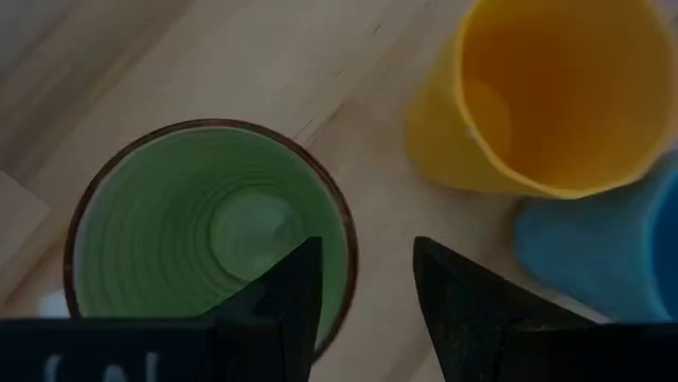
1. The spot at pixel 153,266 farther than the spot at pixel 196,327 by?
roughly 9.6 cm
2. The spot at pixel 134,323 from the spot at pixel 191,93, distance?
roughly 19.7 cm
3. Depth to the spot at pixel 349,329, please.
roughly 21.0 cm
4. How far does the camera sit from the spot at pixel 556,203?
roughly 18.1 cm
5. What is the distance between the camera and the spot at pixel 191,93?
roughly 20.5 cm
